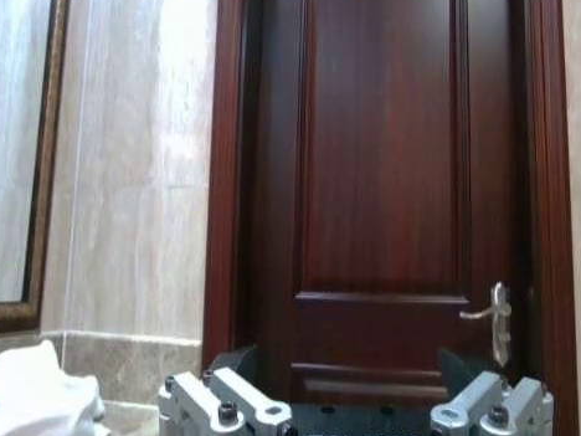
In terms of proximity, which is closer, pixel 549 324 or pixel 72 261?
pixel 549 324

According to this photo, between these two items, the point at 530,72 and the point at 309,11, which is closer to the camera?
the point at 530,72

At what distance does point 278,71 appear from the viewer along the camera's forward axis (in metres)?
1.092

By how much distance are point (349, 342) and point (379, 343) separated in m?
0.071

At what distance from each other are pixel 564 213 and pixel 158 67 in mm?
984

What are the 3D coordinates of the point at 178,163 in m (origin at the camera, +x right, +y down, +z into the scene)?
(-0.272, -0.101, 1.020)

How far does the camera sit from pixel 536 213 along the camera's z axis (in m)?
0.811

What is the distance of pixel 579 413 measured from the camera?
2.459ft

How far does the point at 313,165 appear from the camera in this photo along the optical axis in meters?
1.038

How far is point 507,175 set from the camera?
0.920 m

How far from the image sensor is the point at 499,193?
92.0 cm

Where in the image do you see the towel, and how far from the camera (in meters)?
[39, 408], 0.640 meters

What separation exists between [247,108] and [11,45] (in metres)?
0.655

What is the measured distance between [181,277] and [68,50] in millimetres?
528

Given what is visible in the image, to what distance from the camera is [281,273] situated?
1.021 meters

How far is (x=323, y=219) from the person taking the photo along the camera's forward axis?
101.6 cm

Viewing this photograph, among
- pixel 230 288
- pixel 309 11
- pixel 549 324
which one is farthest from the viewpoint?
pixel 309 11

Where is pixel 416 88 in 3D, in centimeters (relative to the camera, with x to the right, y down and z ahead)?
(32.2, -24.7, 100.3)
